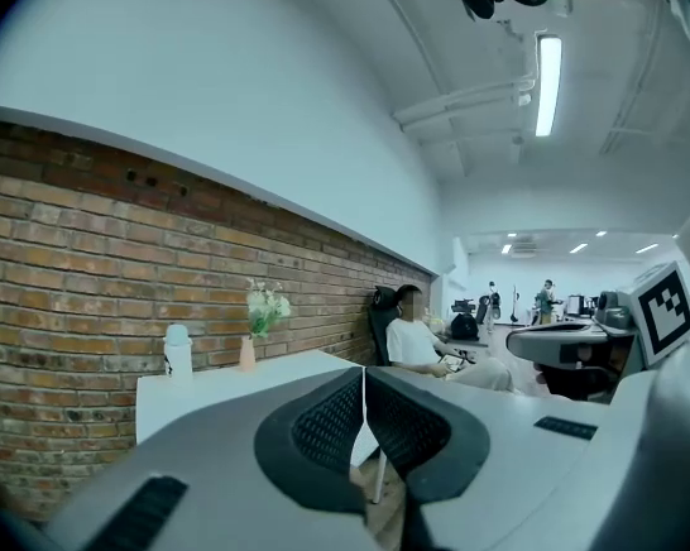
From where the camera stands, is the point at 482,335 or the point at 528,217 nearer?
the point at 482,335

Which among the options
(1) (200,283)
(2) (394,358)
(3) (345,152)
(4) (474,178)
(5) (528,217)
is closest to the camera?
(1) (200,283)

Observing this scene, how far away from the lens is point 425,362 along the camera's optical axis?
1.151 metres

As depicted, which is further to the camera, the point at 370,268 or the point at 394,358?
the point at 370,268

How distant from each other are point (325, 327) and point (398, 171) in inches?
55.41

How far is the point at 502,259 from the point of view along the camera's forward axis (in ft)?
16.115

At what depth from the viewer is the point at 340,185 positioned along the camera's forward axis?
931 mm

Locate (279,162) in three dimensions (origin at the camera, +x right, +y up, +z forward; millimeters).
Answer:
(-255, 433, 657)

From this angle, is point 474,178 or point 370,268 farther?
point 474,178

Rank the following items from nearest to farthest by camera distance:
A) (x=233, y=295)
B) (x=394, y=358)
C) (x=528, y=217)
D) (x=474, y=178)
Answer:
(x=233, y=295)
(x=394, y=358)
(x=528, y=217)
(x=474, y=178)

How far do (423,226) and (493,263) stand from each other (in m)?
4.897

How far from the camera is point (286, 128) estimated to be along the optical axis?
65.7cm

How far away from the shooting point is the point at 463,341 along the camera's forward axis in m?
1.234

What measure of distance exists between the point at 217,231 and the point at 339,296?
2.396 feet

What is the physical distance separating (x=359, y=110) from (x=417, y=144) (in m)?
1.352

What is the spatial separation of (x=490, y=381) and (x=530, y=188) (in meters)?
2.931

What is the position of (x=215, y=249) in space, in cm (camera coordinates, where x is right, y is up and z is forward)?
(-47.2, 9.3, 62.7)

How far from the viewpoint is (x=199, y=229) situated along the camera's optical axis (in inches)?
22.75

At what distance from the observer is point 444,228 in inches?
106.67

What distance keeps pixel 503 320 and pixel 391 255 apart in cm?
549.9

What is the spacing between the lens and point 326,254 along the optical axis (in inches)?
41.90

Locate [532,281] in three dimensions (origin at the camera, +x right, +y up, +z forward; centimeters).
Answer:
(561.1, -17.6, 423.1)

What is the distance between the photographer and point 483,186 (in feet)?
7.828
